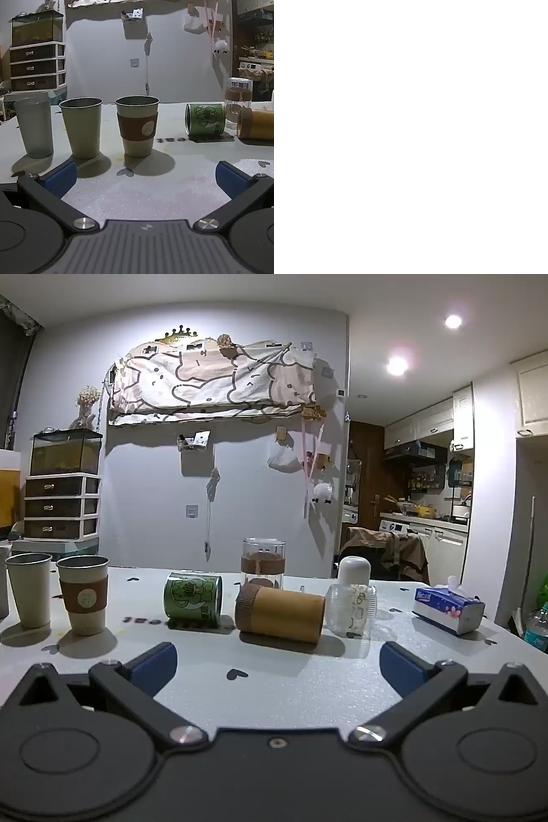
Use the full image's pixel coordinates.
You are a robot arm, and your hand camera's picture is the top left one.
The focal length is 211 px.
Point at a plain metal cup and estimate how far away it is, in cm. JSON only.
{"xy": [81, 127], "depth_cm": 35.8}
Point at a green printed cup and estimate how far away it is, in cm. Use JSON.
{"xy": [205, 119], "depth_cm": 44.8}
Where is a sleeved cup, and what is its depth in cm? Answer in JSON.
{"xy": [137, 125], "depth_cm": 36.1}
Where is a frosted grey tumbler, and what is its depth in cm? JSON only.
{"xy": [34, 127], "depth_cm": 35.5}
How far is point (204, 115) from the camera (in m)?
0.449
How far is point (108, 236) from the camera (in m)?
0.058
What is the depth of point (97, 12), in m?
1.217
